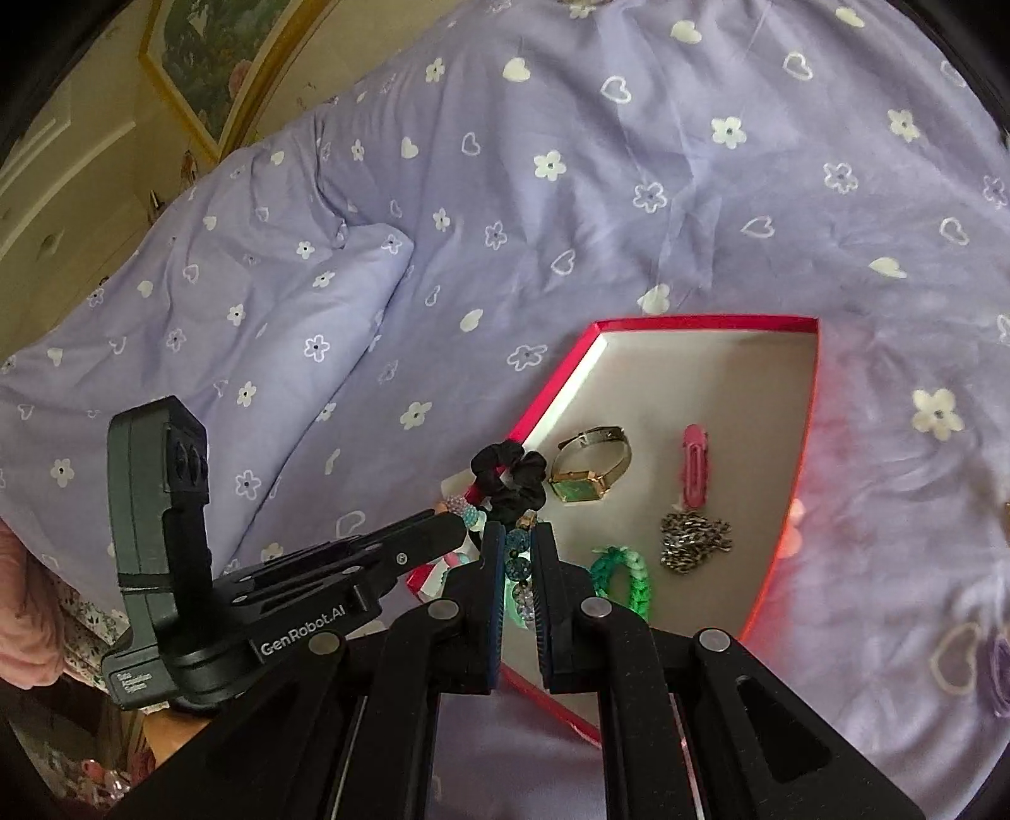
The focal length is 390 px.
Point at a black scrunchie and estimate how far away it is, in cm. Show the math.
Pixel: (528, 468)
Edges: (482, 493), (546, 471)
Size in the image = sqrt((546 - 482)^2 + (493 - 471)^2) = 68 px
Real size ≈ 4.9 cm
Depth = focal length * real size / size in the image = 390 * 4.9 / 68 = 28.1 cm
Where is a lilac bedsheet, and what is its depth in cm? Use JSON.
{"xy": [566, 166], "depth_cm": 41.7}
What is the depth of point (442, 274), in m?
0.60
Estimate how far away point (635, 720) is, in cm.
4.5
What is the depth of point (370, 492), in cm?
38.5
